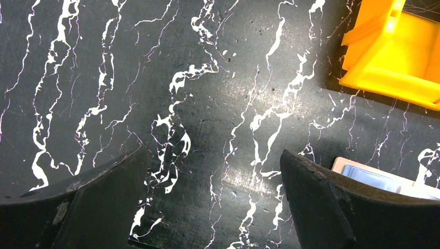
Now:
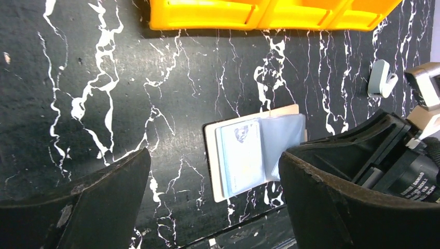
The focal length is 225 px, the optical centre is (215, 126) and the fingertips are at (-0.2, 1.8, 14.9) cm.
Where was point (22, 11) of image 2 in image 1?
[255, 50]
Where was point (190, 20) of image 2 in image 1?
[378, 86]
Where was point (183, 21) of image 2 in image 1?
[372, 85]
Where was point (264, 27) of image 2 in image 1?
out of view
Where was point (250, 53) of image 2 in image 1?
[423, 132]
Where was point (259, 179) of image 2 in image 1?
out of view
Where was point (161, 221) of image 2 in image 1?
[270, 244]
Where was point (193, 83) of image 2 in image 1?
[351, 139]
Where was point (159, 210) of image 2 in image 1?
[272, 233]
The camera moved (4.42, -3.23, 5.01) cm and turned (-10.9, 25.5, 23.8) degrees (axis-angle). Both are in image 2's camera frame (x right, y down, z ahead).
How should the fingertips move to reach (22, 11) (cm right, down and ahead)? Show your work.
In image 1: (255, 50)
Lens distortion: small
With the camera's turn undone = (255, 50) rotated by (10.9, -25.5, -23.8) degrees = (104, 4)
Disparity in x = 104 − 22 = 82 px
Pixels from centre = 104 − 215 = -111 px
Depth = (focal length × move right − pixels from centre × move ahead) / disparity = (225 × 4.42 − (-111) × 5.01) / 82 = (994.5 − (-556.11)) / 82 = 1550.61 / 82 = 18.9 cm
Right of the camera ≈ -16.5 cm
Down from the camera ≈ -9.8 cm
Offset = (right, down, depth) − fingertips = (-16.5, -9.8, 18.9) − (-0.2, 1.8, 14.9) = (-16.3, -11.6, 4.0) cm
Would closing now pinch that exact spot? no
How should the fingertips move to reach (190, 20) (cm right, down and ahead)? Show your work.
In image 1: (378, 86)
Lens distortion: small
With the camera's turn undone = (378, 86) rotated by (10.9, -25.5, -23.8) degrees = (231, 13)
Disparity in x = 231 − 190 = 41 px
Pixels from centre = 231 − 215 = 16 px
Depth = (focal length × move right − pixels from centre × move ahead) / disparity = (225 × 4.42 − 16 × 5.01) / 41 = (994.5 − 80.16) / 41 = 914.34 / 41 = 22.3 cm
Right of the camera = (x − centre x) × depth / focal length = (190 − 215) × 22.3 / 225 = -2.5 cm
Down from the camera = (y − centre y) × depth / focal length = (20 − 126) × 22.3 / 225 = -10.5 cm
Offset = (right, down, depth) − fingertips = (-2.5, -10.5, 22.3) − (-0.2, 1.8, 14.9) = (-2.3, -12.3, 7.4) cm
Would closing now pinch that exact spot? no
